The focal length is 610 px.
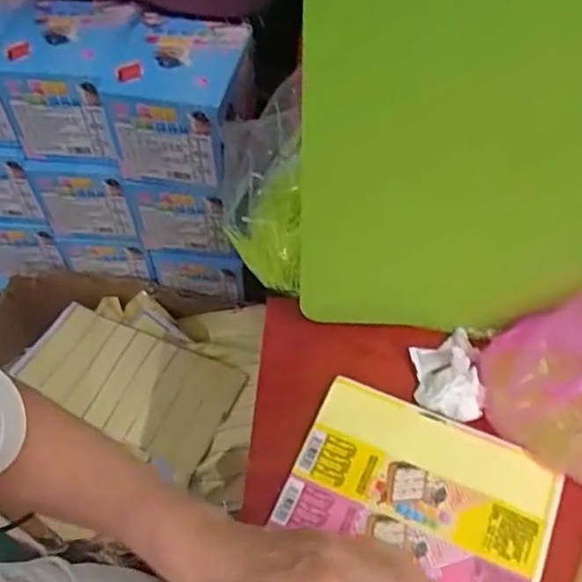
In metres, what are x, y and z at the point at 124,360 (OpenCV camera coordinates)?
(-0.272, 0.116, 0.984)

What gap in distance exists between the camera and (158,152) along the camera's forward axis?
31.45 inches

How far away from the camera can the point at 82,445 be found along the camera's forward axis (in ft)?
1.18

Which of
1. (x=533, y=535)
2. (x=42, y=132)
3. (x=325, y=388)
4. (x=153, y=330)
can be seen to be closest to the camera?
(x=533, y=535)

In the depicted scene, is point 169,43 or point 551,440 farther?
point 169,43

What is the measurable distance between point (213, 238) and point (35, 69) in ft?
1.01

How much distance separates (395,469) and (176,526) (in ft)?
0.55

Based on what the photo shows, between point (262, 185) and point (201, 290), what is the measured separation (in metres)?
0.45

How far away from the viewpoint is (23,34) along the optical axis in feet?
2.69

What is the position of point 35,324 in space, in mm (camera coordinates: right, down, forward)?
(-443, 62, 1050)

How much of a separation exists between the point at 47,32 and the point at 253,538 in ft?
2.42

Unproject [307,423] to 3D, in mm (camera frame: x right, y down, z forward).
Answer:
(12, 100, 447)

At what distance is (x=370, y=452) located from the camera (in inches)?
16.94

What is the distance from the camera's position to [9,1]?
88.2cm

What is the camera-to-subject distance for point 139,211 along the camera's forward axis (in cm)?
90.2

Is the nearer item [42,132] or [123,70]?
[123,70]

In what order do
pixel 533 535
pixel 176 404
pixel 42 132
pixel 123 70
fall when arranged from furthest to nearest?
pixel 176 404, pixel 42 132, pixel 123 70, pixel 533 535

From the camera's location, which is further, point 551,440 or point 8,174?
point 8,174

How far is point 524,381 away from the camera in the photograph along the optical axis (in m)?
0.42

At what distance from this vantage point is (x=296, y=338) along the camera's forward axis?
0.49m

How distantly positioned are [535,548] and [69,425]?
31.4 centimetres

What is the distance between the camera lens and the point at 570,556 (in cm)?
39.1

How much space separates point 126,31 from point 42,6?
0.14 meters
